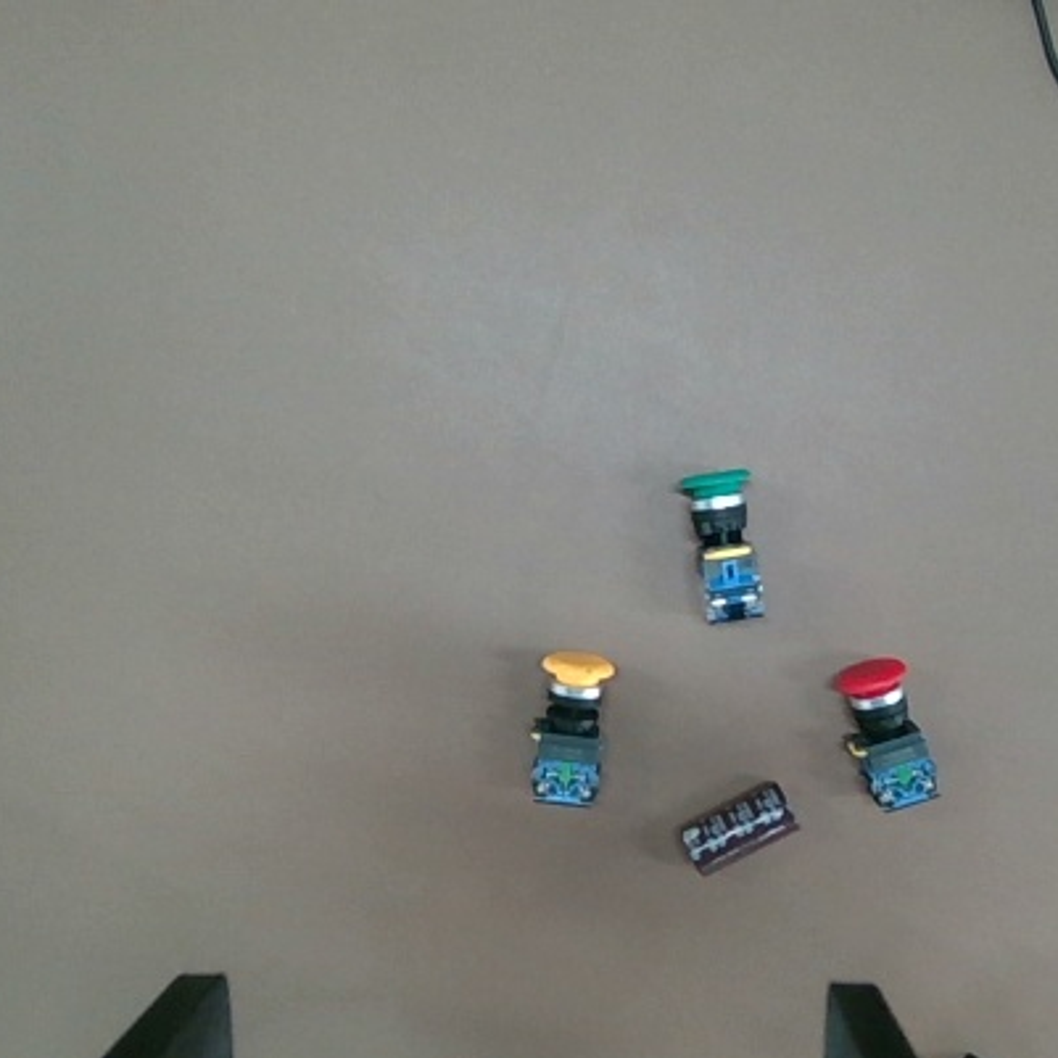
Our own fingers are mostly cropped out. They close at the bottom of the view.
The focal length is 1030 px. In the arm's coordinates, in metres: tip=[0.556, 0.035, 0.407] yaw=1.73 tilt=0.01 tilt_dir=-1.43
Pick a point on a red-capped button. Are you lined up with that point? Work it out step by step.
Red-capped button: pixel (871, 679)
Where the gripper would land: (585, 666)
Offset right in the image ≈ 0.154 m
Offset up in the image ≈ -0.008 m
Image right, in the arm's axes = (cos(yaw), sin(yaw)) = (cos(1.73), sin(1.73)) = (-0.159, 0.987)
Image up, in the arm's axes = (-sin(yaw), cos(yaw)) = (-0.987, -0.159)
Move = offset right × image right + offset up × image up = 0.154 × (-0.159, 0.987) + (-0.008) × (-0.987, -0.159) = (-0.017, 0.153) m
Goal = tip + move = (0.556, 0.035) + (-0.017, 0.153) = (0.539, 0.188) m
Length of the move = √((-0.017)² + 0.153²) = 0.154 m
Lined up (within 0.02 m)? 0.154 ≥ 0.02, so no
